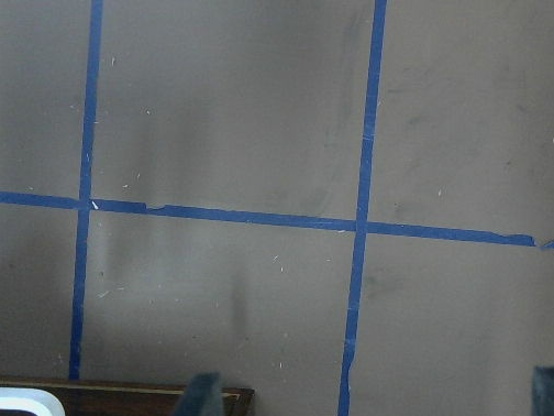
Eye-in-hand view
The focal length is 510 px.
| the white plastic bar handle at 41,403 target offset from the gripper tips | Left 20.4 cm, then down 9.5 cm, then forward 15.9 cm. |
